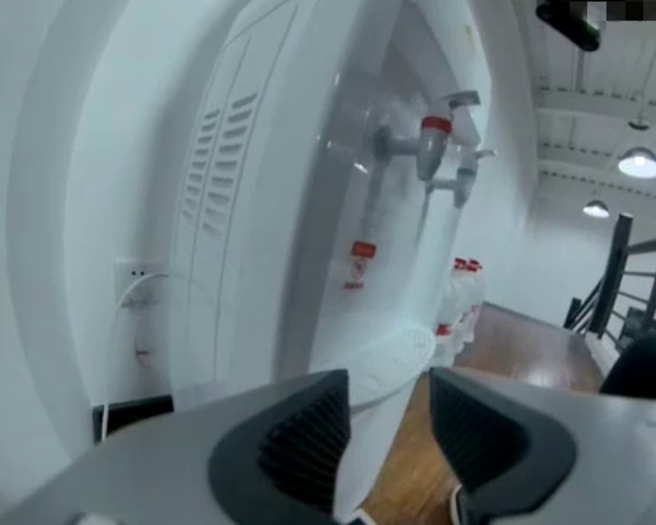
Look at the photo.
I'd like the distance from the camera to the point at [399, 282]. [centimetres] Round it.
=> 28 cm
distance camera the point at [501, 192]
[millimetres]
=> 1910 mm
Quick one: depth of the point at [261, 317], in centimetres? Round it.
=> 14 cm
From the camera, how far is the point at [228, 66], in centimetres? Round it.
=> 23 cm
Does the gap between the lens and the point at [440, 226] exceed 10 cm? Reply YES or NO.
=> YES
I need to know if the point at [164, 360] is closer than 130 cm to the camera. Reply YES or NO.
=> YES
